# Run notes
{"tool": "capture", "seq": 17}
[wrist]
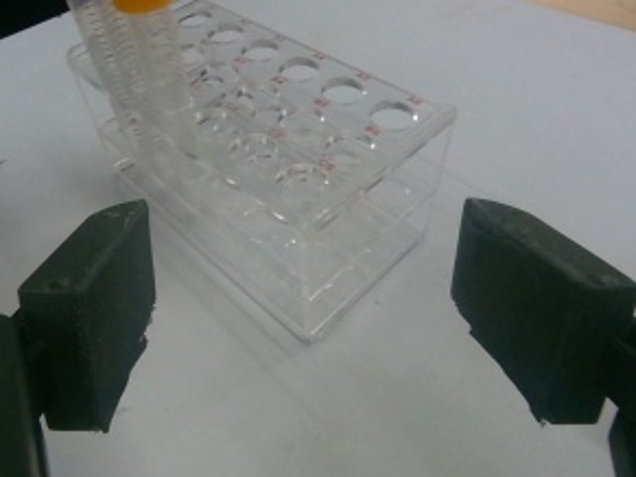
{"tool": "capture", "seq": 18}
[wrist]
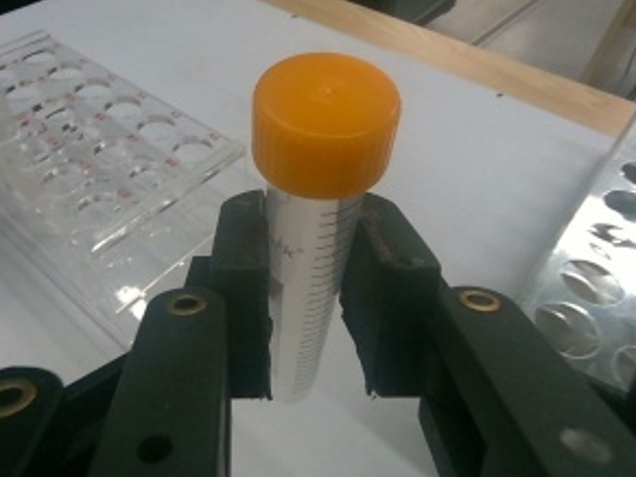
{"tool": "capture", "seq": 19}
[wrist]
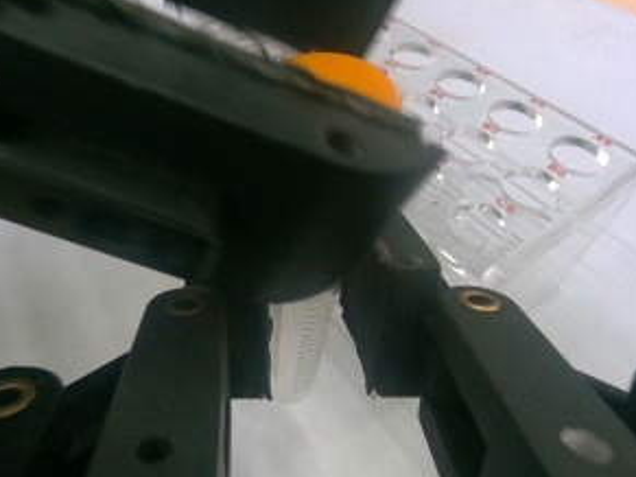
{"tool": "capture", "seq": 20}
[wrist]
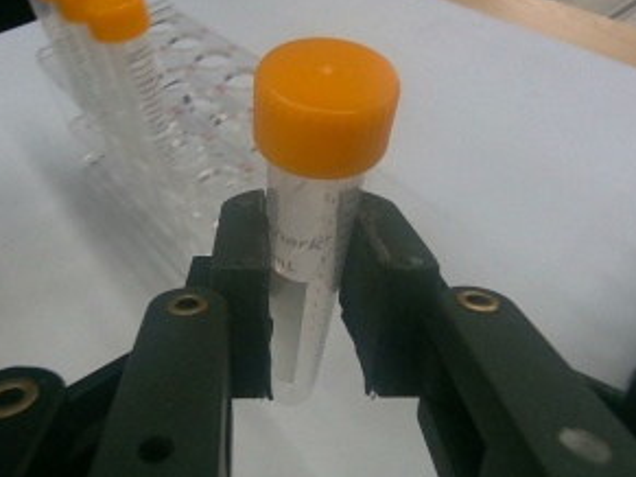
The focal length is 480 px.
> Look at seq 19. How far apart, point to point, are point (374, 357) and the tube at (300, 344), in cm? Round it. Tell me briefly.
Somewhere around 2 cm.
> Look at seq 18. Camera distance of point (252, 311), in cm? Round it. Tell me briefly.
Point (252, 311) sits about 8 cm away.
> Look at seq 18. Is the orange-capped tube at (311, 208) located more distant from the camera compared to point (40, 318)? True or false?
False
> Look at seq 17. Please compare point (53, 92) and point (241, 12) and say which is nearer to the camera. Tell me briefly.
Closer: point (53, 92)
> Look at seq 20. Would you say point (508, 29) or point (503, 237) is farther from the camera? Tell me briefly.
The more distant is point (508, 29).
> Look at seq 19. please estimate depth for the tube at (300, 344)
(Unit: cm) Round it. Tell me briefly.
It's 10 cm away.
